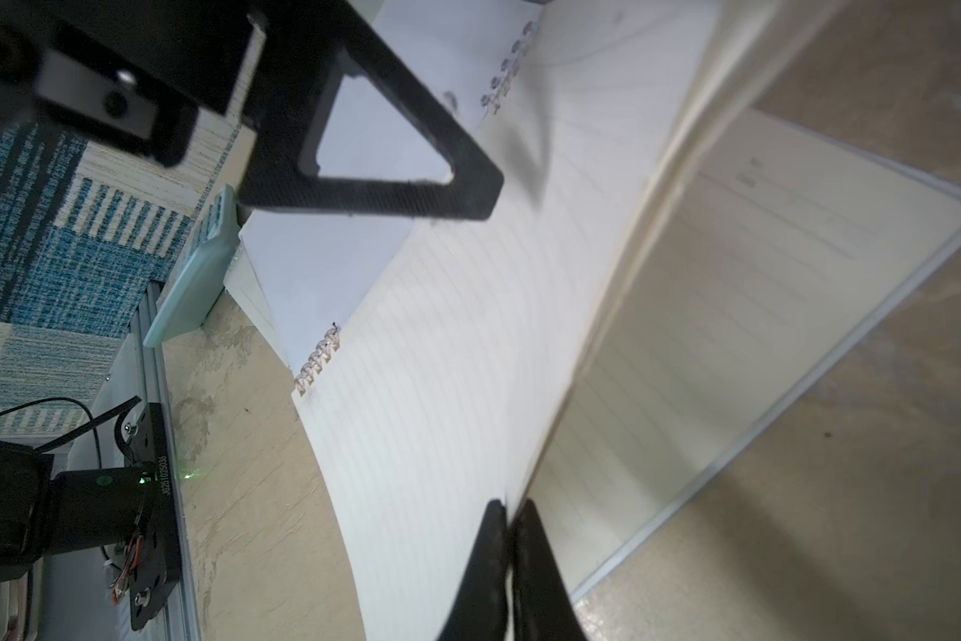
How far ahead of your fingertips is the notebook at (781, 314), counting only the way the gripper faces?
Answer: Approximately 1.8 inches
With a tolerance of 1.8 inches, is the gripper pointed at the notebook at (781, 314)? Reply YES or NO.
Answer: NO
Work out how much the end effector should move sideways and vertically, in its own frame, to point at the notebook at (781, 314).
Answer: Right: 3.5 inches / up: 1.5 inches
